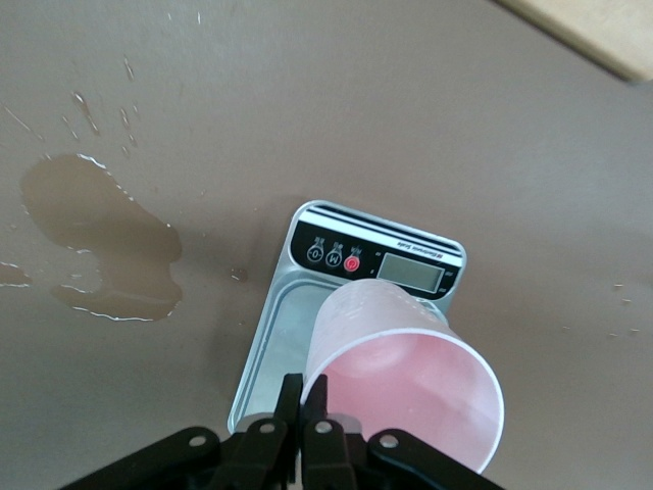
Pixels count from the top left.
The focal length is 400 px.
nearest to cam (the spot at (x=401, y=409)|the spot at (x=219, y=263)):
the spot at (x=401, y=409)
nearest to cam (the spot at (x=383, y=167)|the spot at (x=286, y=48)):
the spot at (x=286, y=48)
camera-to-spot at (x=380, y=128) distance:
29.1 centimeters
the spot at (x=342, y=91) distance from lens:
27.6 centimeters
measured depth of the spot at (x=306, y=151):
28.3 centimeters
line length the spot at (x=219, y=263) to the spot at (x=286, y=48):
15.6 centimeters
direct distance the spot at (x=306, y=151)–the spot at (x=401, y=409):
18.0 centimeters
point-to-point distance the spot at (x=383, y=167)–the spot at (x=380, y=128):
2.9 centimeters
